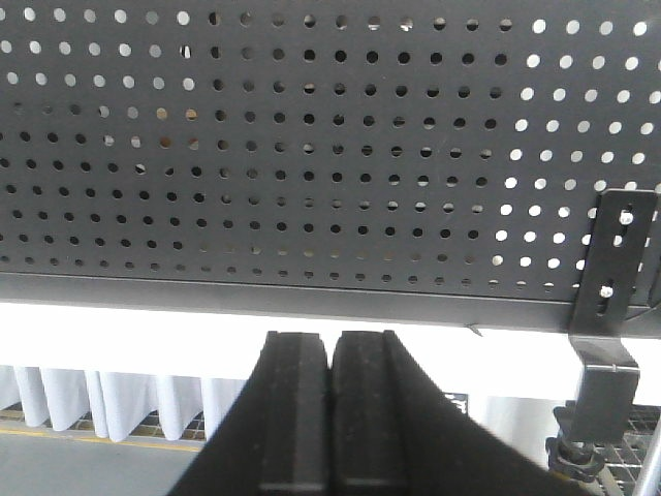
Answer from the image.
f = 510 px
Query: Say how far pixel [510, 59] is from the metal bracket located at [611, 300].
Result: Roughly 0.150 m in a straight line.
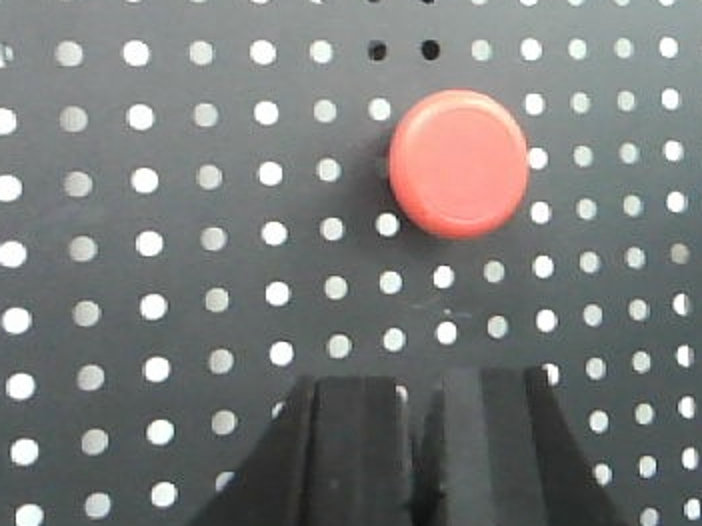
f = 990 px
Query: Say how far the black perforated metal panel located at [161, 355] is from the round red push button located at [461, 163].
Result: Roughly 0.090 m in a straight line.
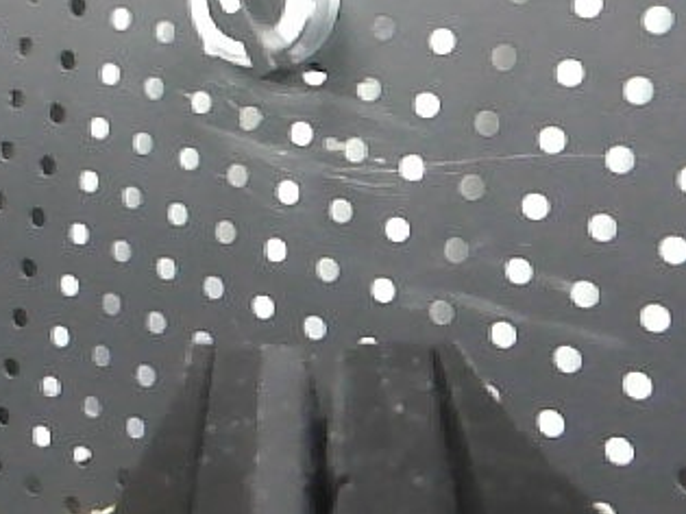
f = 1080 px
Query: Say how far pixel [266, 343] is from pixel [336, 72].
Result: Roughly 0.073 m in a straight line.
